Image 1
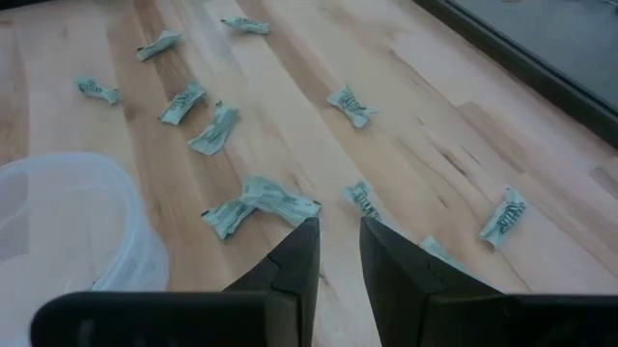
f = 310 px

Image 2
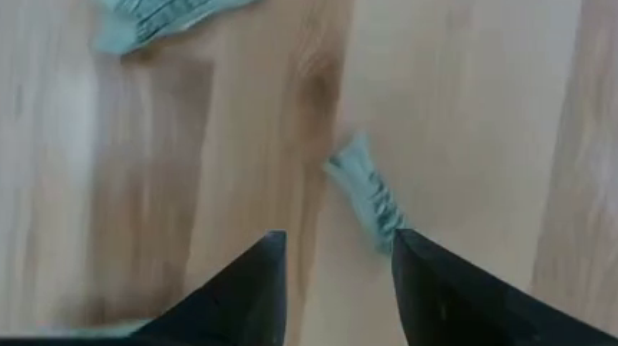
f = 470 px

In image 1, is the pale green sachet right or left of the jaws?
left
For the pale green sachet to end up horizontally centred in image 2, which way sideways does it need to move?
right
